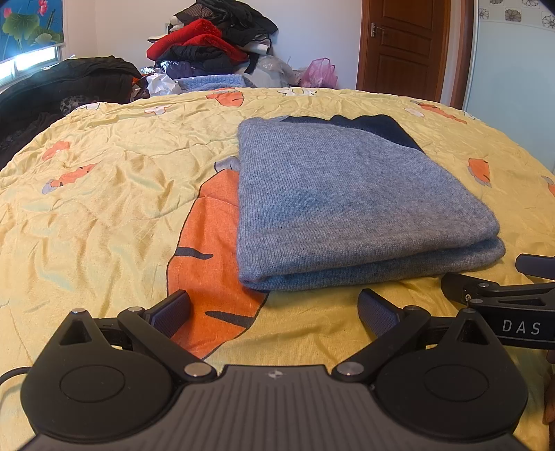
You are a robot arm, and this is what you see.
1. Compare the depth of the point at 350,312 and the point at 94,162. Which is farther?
The point at 94,162
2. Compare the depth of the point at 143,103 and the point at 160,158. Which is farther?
The point at 143,103
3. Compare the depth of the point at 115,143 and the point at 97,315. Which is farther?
The point at 115,143
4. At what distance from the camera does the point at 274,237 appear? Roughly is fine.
About 15 cm
